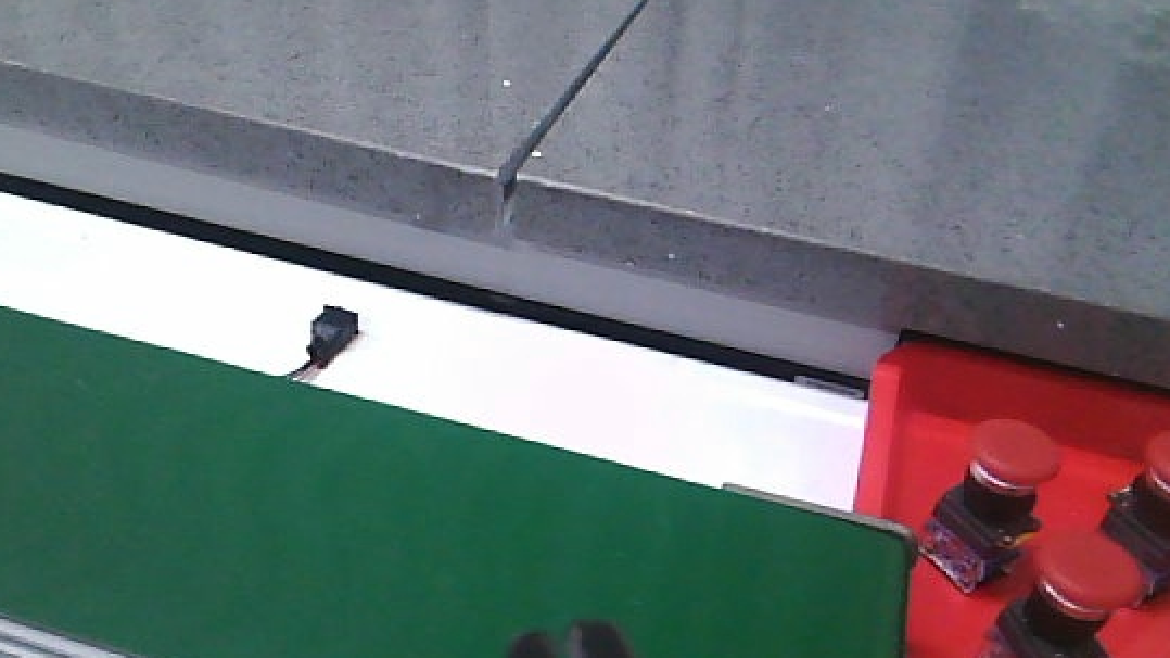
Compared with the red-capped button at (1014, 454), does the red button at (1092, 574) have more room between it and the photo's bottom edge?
No
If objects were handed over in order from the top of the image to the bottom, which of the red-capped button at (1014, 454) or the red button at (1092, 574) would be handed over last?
The red button
